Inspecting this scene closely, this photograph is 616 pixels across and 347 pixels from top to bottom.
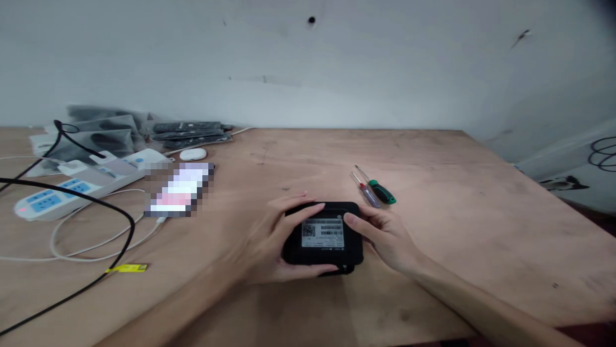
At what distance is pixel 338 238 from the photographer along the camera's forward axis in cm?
21.2

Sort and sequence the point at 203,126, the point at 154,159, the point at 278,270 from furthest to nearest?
the point at 203,126 → the point at 154,159 → the point at 278,270

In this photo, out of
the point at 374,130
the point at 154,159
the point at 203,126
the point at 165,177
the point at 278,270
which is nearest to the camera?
the point at 278,270

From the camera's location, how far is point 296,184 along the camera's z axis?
0.371m

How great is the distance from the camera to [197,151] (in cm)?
41.3

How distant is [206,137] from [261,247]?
16.65 inches

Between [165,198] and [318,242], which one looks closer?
[318,242]

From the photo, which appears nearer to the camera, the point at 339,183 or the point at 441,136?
the point at 339,183

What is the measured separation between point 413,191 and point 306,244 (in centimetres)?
31.3

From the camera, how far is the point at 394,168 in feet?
1.386

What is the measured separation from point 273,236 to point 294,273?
0.074m

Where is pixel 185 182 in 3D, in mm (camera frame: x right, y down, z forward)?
(-272, 27, 351)

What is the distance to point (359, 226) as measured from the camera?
203mm

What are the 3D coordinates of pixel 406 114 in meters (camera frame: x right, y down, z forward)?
(0.339, -0.265, 0.531)

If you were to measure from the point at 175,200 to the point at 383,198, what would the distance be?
450 mm

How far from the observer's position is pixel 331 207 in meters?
0.227

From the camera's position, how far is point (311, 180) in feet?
1.250

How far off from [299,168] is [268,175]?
0.080m

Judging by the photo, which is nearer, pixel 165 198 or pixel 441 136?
pixel 165 198

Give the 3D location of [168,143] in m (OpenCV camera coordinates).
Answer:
(-0.373, -0.106, 0.422)

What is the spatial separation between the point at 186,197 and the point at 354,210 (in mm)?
363

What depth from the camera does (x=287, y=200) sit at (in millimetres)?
214

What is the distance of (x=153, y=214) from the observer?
0.313 metres
